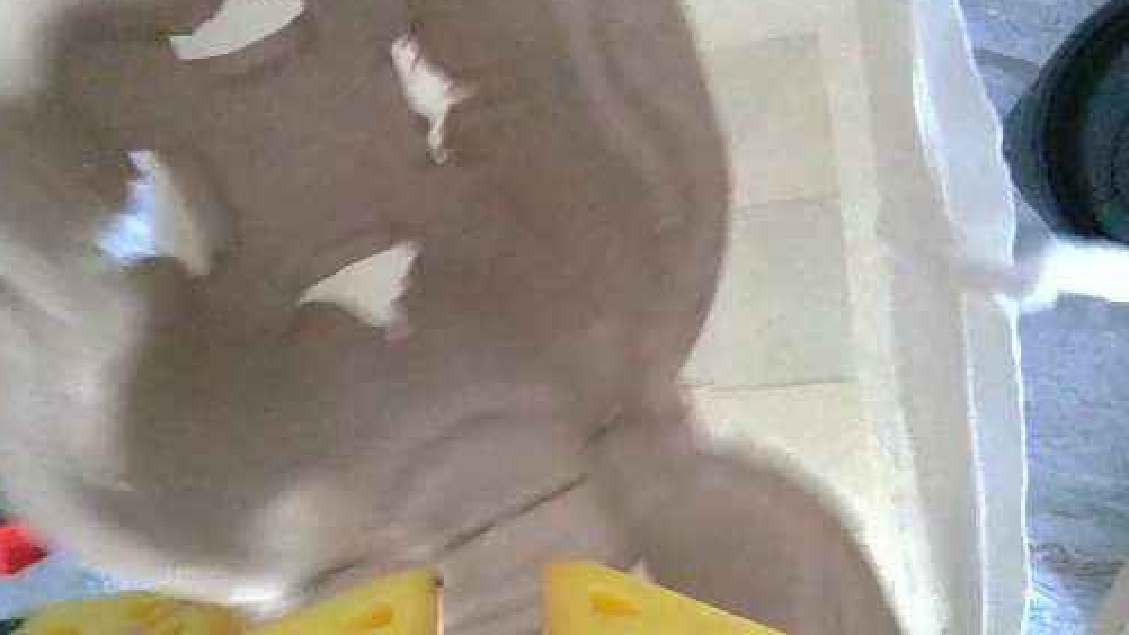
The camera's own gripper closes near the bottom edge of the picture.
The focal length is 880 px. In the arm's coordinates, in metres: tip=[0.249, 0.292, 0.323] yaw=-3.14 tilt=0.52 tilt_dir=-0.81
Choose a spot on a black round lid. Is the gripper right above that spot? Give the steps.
Black round lid: at (1118, 88)
Spot straight below the gripper: (745, 308)
Offset right in the picture ≈ 0.102 m
Offset up in the picture ≈ 0.071 m
Picture right, in the arm's axes = (cos(yaw), sin(yaw)) = (cos(-3.14), sin(-3.14)) = (-1.000, -0.002)
Picture up, in the arm's axes = (-sin(yaw), cos(yaw)) = (0.002, -1.000)
Move = offset right · picture right + offset up · picture up = 0.102 · (-1.000, -0.002) + 0.071 · (0.002, -1.000) = (-0.102, -0.071) m
New position = tip + move = (0.249, 0.292) + (-0.102, -0.071) = (0.147, 0.221) m
Distance to move = √((-0.102)² + (-0.071)²) = 0.124 m
Lined up (within 0.02 m)? 0.124 ≥ 0.02, so no
